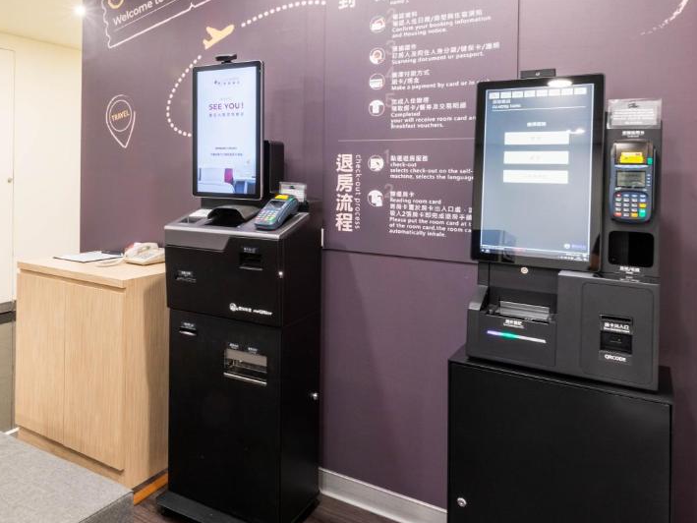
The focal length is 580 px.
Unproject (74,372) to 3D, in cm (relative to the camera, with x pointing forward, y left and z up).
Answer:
(275, 130, -53)

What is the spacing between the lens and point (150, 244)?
10.2ft

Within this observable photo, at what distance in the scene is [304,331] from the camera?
243 centimetres

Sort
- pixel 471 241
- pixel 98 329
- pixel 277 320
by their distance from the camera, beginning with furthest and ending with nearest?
pixel 98 329 > pixel 277 320 > pixel 471 241

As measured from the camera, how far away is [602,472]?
1.57 m

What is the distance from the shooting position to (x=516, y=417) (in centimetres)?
169

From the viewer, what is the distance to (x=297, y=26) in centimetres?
267

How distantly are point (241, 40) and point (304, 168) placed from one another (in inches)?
28.4

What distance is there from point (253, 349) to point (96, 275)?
87 centimetres

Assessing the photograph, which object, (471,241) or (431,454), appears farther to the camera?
(431,454)

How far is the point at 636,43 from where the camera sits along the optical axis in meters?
1.94

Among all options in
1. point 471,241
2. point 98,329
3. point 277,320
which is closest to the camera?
point 471,241

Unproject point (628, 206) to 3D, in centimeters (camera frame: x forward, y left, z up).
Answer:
(156, -76, 15)

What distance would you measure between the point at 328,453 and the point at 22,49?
5.65 m

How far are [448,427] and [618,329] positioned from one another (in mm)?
593

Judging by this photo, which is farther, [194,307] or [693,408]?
[194,307]

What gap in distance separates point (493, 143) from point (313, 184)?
1060 millimetres

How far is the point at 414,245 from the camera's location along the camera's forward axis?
240 cm

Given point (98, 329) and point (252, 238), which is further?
point (98, 329)

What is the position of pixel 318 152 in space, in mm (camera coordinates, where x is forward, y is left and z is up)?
(2644, 137, 489)

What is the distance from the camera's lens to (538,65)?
211 centimetres

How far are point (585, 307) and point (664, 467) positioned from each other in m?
0.46

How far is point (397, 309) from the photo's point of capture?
2.47 meters
